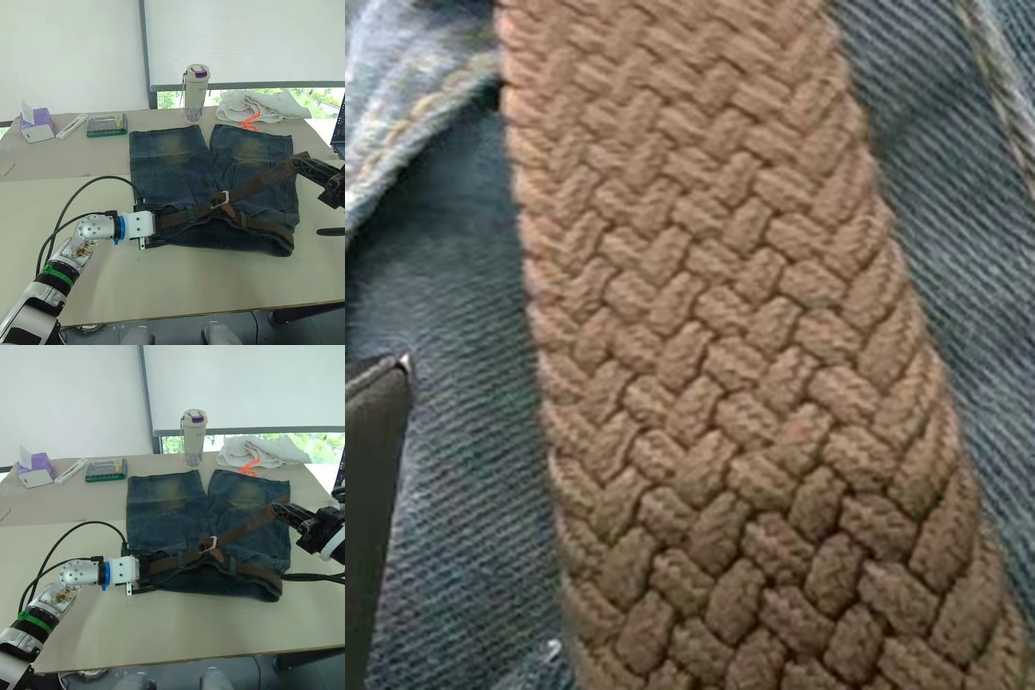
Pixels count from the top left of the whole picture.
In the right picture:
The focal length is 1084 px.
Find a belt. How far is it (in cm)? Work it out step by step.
Location: (749, 494)
Edges: (551, 475), (936, 356)
Apparent size = sqrt((936 - 551)^2 + (475 - 356)^2) = 403 px
Actual size ≈ 3.2 cm
Distance = focal length * actual size / apparent size = 1084 * 3.2 / 403 = 8.6 cm
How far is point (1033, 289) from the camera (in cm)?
10.3
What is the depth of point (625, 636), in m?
0.080
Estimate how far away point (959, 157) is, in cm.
10.9
